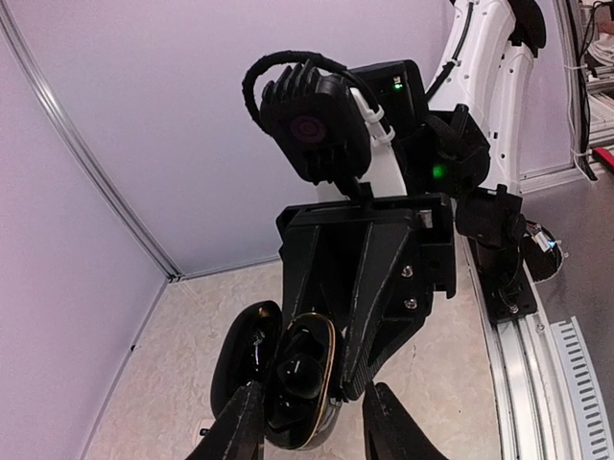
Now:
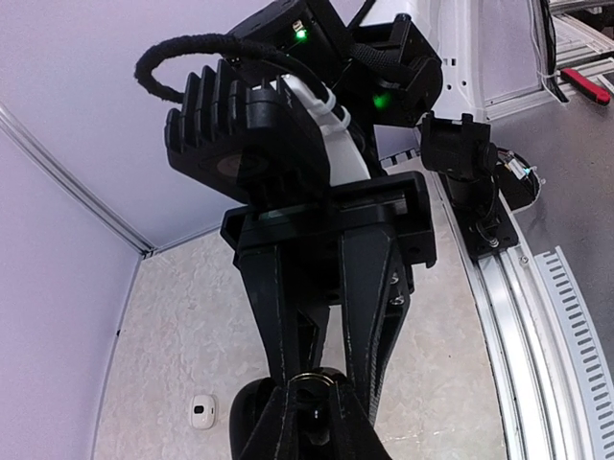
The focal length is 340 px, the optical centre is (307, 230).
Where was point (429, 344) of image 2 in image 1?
[441, 398]
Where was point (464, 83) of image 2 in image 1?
[503, 156]
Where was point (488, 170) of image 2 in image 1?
[516, 239]
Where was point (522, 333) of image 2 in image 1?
[531, 395]
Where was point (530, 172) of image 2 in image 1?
[554, 246]
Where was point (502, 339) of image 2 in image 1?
[511, 400]
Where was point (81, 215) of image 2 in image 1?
[116, 227]
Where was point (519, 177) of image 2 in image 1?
[544, 250]
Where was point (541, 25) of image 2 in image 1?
[577, 105]
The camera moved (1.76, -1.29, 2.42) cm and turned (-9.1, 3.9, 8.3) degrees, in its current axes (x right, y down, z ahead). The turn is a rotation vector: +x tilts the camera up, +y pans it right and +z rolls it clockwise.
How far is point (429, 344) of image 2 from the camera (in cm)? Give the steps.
In image 1: (441, 398)
Lens distortion: too large to triangulate
Depth by eye: about 36.4 cm
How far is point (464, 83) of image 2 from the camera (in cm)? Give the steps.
In image 1: (503, 156)
Lens distortion: too large to triangulate
Depth by eye: about 31.8 cm
